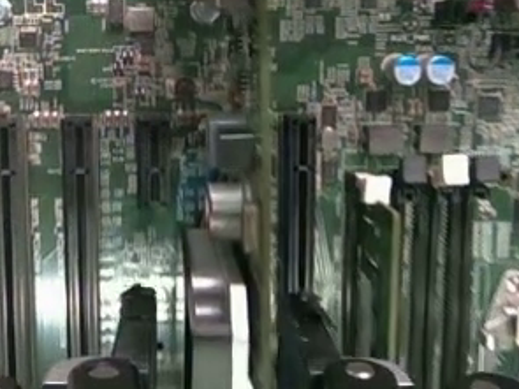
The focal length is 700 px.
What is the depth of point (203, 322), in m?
0.127
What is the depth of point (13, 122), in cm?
19.3
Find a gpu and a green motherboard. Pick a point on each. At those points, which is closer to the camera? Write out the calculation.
Gpu: pixel (219, 345), depth: about 12.2 cm
Green motherboard: pixel (80, 71), depth: about 19.6 cm
Comparison: 12.2 < 19.6
Closer: gpu
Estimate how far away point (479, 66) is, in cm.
20.0
